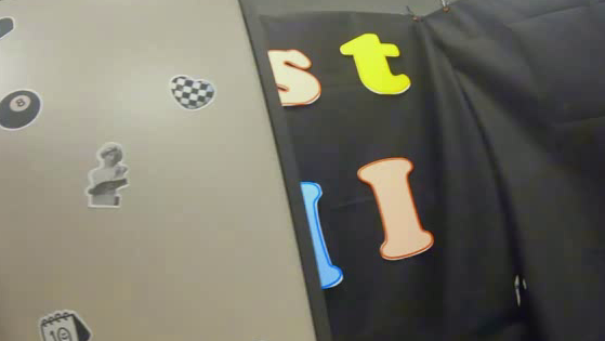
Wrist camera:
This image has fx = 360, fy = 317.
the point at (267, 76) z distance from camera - 0.398 m
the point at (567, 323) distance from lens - 0.642 m
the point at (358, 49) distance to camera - 1.047 m
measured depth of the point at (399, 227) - 0.895 m
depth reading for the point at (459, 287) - 0.844 m
